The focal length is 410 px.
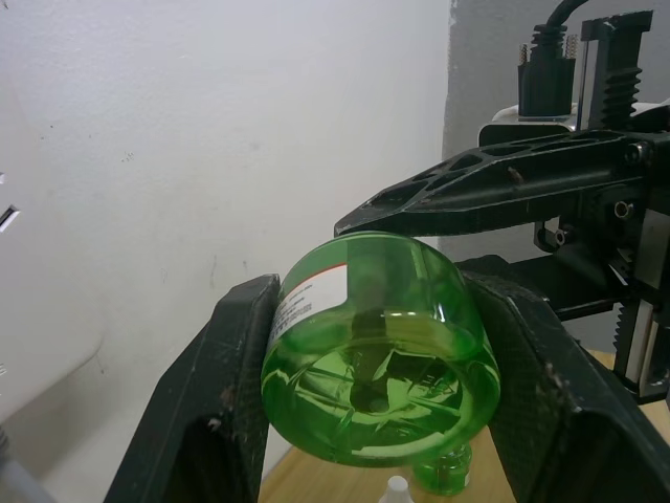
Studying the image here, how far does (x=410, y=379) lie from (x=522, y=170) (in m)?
0.058

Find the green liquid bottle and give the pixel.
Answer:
(372, 356)

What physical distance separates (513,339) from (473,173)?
0.041 metres

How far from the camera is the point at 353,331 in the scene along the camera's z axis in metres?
0.068

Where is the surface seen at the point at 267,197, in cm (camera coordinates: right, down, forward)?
(-5.2, -4.3, 33.5)

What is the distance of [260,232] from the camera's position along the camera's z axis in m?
0.333

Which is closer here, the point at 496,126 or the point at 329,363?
the point at 329,363

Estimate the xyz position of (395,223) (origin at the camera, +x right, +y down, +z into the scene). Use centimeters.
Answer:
(1.4, -0.6, 9.1)

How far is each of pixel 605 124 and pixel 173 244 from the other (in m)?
0.244

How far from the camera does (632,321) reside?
0.371 feet

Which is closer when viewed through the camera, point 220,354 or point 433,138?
point 220,354

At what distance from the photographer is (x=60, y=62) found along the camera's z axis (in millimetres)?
205

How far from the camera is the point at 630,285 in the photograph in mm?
110

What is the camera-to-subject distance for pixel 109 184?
23.3 centimetres

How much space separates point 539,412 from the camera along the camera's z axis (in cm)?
6.1

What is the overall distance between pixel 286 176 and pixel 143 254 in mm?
138

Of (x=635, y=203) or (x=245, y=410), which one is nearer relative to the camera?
(x=245, y=410)

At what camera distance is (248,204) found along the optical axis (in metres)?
0.319
